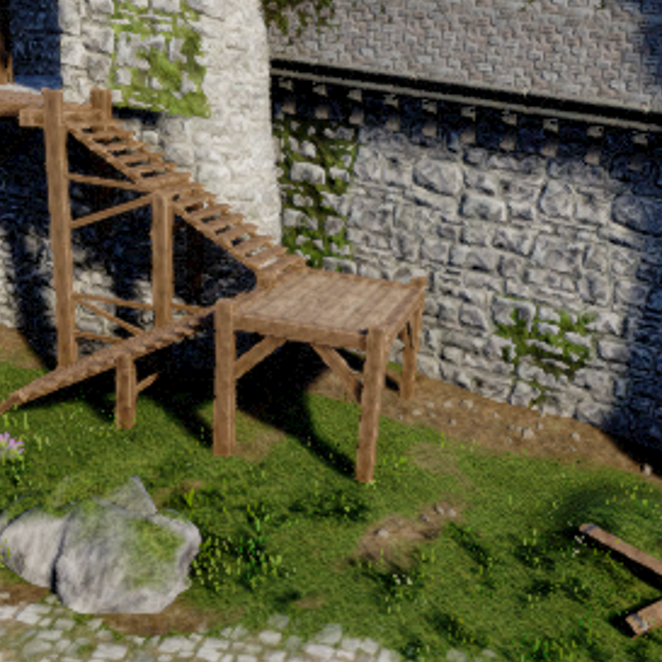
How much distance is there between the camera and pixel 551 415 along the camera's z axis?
60.7 ft

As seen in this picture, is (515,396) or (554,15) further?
(515,396)

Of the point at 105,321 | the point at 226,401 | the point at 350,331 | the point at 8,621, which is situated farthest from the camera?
the point at 105,321

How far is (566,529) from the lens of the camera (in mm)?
14368

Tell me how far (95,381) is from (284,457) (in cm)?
561

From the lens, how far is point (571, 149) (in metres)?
16.9

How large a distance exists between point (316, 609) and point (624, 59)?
12.2 metres

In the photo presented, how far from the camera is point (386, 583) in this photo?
13.0 metres

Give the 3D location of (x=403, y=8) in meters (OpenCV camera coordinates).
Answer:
(1.77, -7.25, 17.73)

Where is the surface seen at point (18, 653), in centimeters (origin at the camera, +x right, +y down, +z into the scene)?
(-419, 448, 1152)

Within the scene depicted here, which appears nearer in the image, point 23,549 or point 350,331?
point 23,549

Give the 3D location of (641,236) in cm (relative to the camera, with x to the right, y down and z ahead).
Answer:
(696, -212, 1643)

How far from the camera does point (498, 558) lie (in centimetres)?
1376

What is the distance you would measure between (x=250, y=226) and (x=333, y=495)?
688 cm

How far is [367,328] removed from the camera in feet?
47.7

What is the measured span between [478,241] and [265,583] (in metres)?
9.68

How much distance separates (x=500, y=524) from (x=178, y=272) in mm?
9825

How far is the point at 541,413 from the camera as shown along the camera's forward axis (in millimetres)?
18462

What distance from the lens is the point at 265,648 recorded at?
11531mm

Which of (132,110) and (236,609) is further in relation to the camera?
(132,110)

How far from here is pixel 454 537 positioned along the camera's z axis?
14.3 m

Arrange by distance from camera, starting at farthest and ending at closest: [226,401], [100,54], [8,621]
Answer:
[100,54] > [226,401] > [8,621]

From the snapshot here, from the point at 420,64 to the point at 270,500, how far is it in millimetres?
10222
